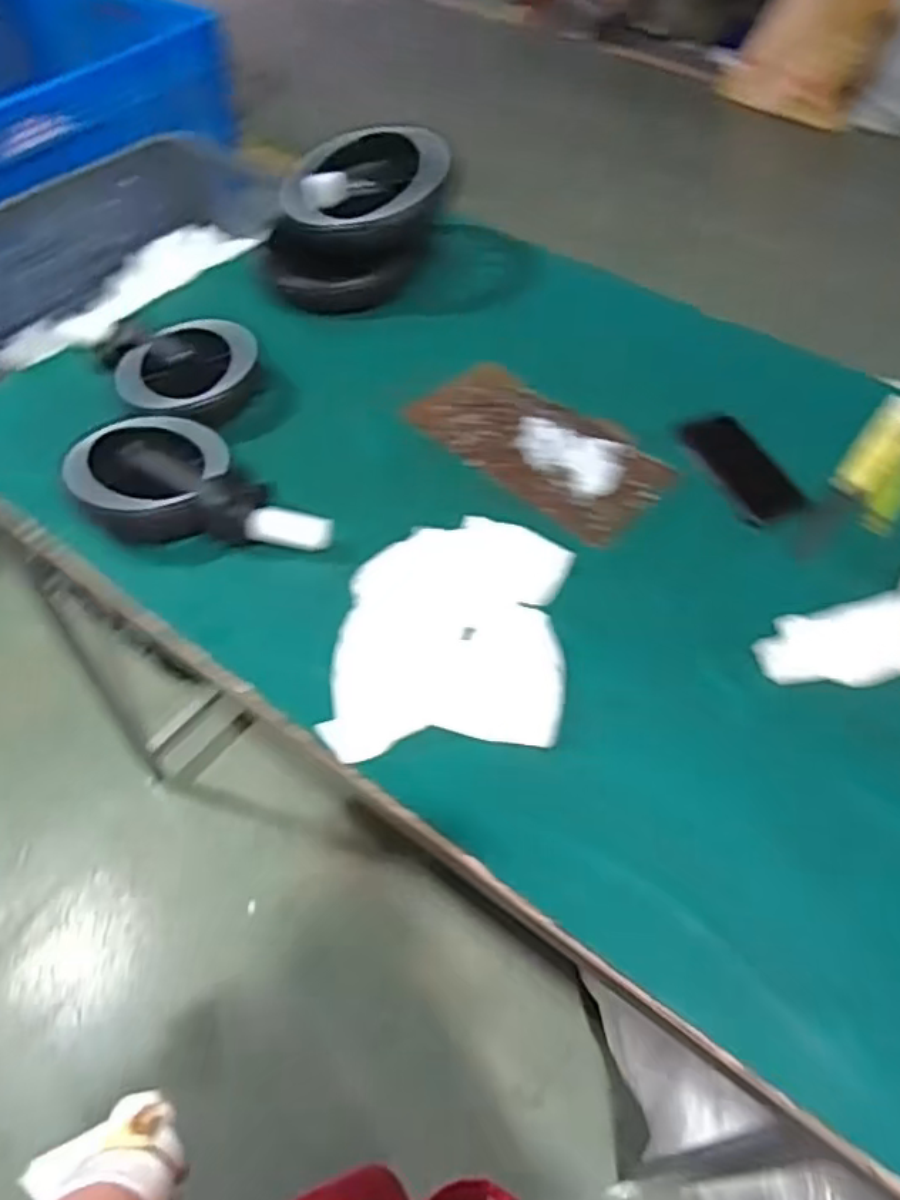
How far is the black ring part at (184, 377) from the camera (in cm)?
95.4
